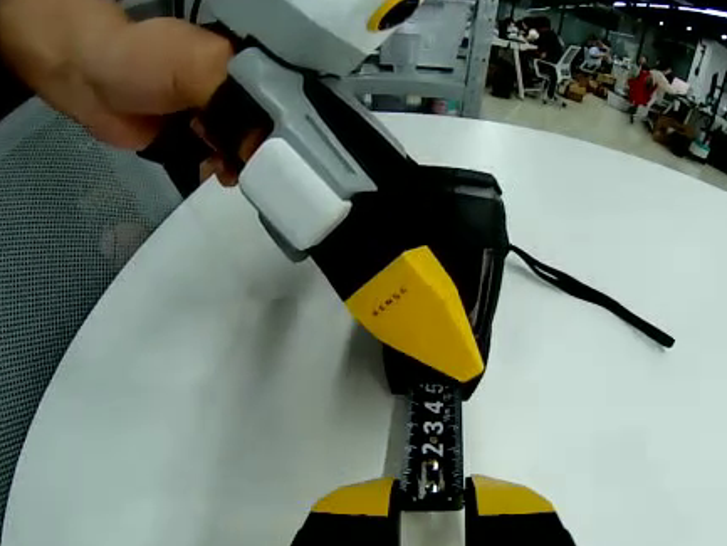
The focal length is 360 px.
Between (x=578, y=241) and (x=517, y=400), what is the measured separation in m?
0.17

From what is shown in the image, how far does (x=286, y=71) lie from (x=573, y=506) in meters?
0.21

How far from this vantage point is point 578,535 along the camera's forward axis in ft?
0.32

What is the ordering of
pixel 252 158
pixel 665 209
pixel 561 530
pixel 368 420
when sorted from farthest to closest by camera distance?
pixel 665 209 → pixel 368 420 → pixel 252 158 → pixel 561 530

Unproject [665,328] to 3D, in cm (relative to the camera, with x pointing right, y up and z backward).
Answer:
(20.4, -3.3, -17.5)

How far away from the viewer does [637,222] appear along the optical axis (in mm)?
275

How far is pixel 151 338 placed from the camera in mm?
197

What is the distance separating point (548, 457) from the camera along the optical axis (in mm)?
128

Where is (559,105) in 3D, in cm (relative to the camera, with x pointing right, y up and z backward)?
(231.0, 221.5, -360.4)

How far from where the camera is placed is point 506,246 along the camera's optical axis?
131 mm

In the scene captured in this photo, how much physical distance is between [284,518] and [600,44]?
6.03m

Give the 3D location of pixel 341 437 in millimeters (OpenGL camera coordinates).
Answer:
(-12, -73, -147)

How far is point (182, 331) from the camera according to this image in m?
0.20

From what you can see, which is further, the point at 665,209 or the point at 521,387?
the point at 665,209

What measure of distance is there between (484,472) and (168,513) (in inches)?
5.85

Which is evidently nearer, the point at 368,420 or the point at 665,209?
the point at 368,420

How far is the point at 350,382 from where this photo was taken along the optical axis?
0.553ft

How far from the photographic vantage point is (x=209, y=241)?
10.67 inches

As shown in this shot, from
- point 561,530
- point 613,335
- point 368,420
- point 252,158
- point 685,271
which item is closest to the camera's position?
point 561,530

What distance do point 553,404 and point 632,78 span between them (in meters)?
5.61

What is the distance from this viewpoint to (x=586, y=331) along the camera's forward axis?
180mm

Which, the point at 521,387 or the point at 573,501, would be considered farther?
the point at 521,387

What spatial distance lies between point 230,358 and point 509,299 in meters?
0.17
